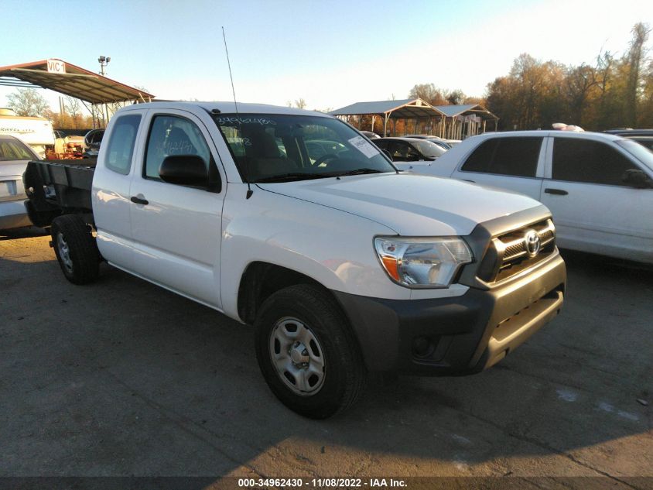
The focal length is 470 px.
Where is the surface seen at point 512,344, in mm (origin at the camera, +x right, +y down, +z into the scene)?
(993, 532, 2505)

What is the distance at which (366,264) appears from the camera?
2.32 meters

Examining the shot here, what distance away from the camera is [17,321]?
423 cm

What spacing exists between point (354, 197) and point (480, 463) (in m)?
1.55

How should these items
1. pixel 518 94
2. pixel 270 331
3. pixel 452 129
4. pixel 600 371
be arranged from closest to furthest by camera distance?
pixel 270 331 < pixel 600 371 < pixel 452 129 < pixel 518 94

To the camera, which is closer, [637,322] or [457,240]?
[457,240]

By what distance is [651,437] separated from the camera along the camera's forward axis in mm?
2605

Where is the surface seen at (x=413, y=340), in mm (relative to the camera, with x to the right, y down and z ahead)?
(424, 467, 2286)

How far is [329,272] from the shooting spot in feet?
7.97

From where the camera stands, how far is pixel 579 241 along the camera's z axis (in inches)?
211

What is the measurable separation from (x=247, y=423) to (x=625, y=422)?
7.24 feet

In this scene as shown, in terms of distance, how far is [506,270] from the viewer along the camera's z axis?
2.56 m

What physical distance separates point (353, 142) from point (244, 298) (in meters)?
1.67

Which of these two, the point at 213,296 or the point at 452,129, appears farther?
the point at 452,129

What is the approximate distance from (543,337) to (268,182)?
2592 millimetres

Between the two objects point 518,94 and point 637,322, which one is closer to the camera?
point 637,322

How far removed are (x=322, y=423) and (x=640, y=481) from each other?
1.62 meters

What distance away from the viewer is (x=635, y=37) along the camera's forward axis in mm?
48272

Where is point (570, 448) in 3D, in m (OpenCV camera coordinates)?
(1.31, 1.09, 2.51)

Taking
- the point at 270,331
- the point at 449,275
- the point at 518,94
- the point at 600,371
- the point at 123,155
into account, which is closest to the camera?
the point at 449,275

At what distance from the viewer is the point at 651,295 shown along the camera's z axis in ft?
16.1

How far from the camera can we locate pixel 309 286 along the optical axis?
2.59 meters

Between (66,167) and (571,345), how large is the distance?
5175 mm
